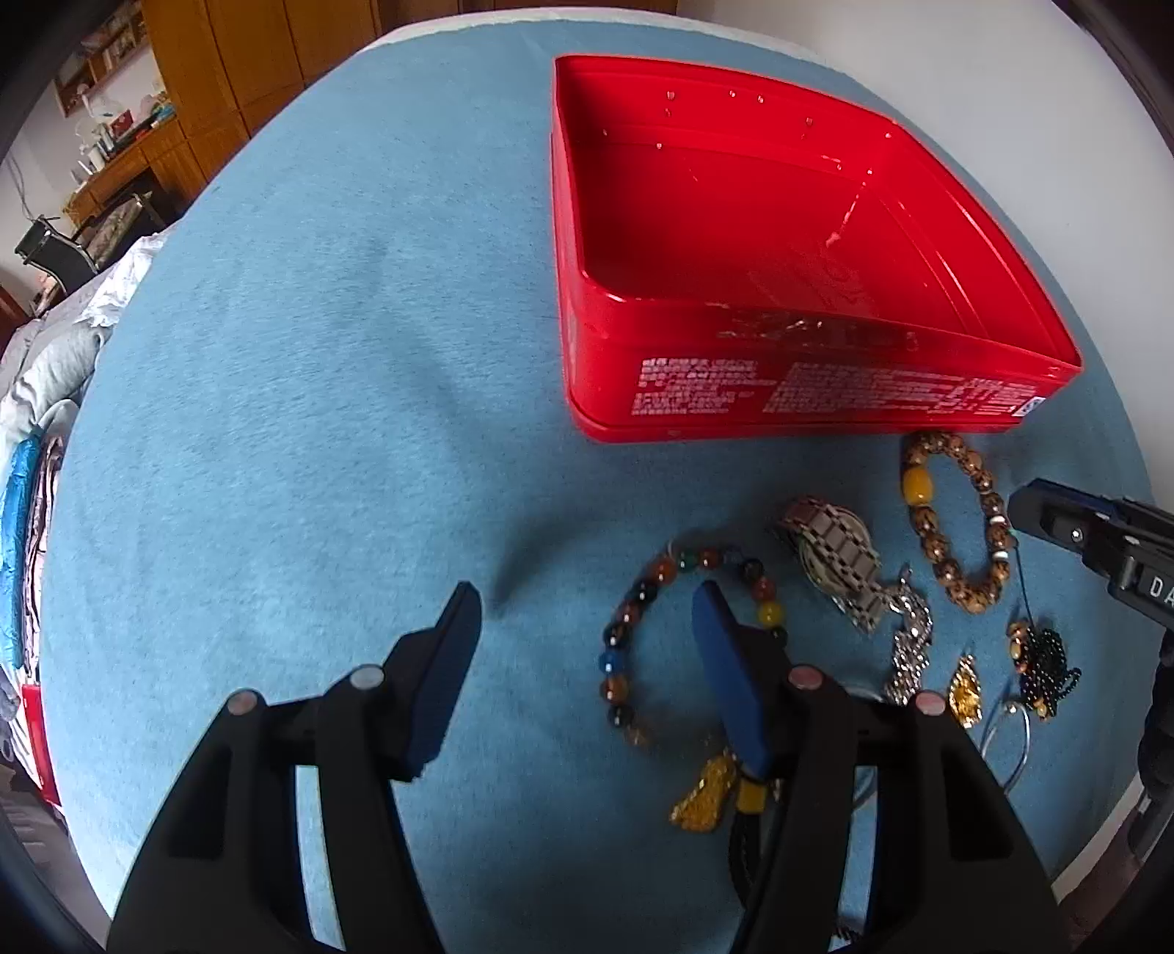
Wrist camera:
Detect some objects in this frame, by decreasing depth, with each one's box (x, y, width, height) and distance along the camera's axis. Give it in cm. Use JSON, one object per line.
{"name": "brown bead bracelet", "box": [902, 432, 114, 182], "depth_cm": 13.7}
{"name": "wristwatch", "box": [775, 497, 117, 137], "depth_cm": 12.5}
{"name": "silver chain", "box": [884, 564, 49, 142], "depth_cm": 12.1}
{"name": "colorful bead bracelet", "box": [599, 545, 188, 200], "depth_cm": 11.3}
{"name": "gold pendant", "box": [670, 750, 67, 83], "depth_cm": 10.0}

